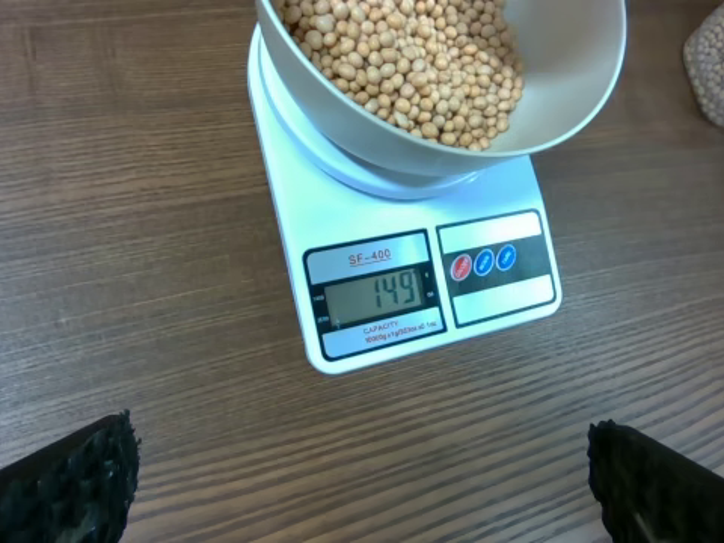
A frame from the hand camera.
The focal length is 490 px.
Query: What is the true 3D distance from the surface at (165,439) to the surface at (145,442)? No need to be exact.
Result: 8 mm
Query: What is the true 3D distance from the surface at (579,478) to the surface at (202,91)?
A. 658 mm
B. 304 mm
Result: B
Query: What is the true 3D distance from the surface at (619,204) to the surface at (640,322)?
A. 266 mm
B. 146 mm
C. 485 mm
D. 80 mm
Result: D
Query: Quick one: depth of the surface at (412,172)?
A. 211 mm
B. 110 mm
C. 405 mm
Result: A
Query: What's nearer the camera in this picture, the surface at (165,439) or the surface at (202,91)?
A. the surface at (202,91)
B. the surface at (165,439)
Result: B
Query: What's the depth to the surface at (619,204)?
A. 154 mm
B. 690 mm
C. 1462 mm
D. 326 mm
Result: D
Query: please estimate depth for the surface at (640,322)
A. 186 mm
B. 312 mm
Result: B
